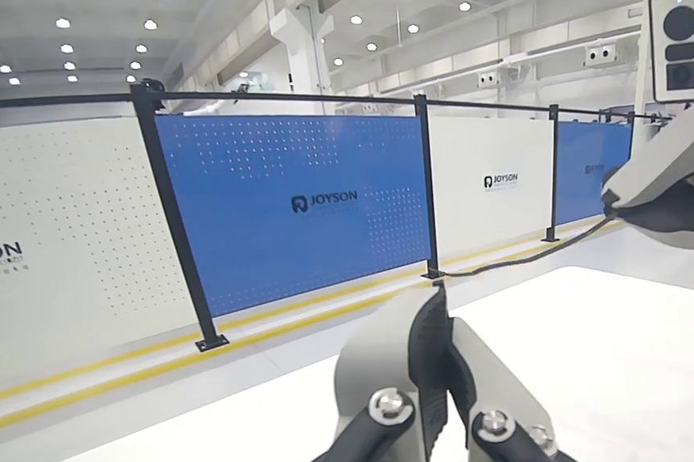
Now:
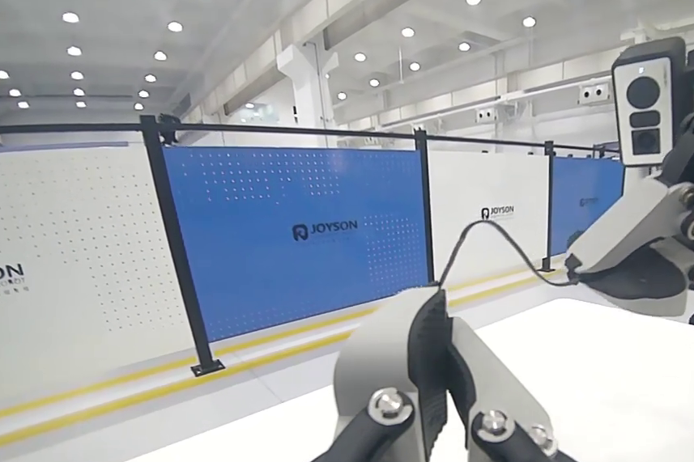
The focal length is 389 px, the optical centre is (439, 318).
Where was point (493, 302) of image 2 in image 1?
[497, 273]
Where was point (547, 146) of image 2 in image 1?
[551, 110]
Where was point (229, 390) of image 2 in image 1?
[234, 364]
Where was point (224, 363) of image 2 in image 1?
[228, 338]
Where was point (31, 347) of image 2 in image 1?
[35, 326]
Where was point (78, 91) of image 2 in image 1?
[69, 64]
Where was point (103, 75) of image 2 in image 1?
[93, 47]
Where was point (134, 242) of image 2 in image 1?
[132, 217]
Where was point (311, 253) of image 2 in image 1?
[311, 226]
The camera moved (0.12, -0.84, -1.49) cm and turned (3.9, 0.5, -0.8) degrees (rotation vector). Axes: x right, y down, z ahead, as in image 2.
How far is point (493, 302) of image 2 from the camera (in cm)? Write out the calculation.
Same point in image 1: (497, 273)
Lens distortion: small
Corrected for the turn = (497, 273) rotated by (-3.9, -0.5, 0.8) degrees = (494, 300)
Shift in y = 300 - 302 = -2 px, too small to triangulate
Estimated depth ≈ 279.0 cm
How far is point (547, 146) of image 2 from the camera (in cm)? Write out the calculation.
Same point in image 1: (551, 110)
Lens distortion: small
Corrected for the turn = (551, 110) rotated by (-3.9, -0.5, 0.8) degrees = (546, 145)
Shift in x = 546 - 547 = -1 px, too small to triangulate
Estimated depth ≈ 319.4 cm
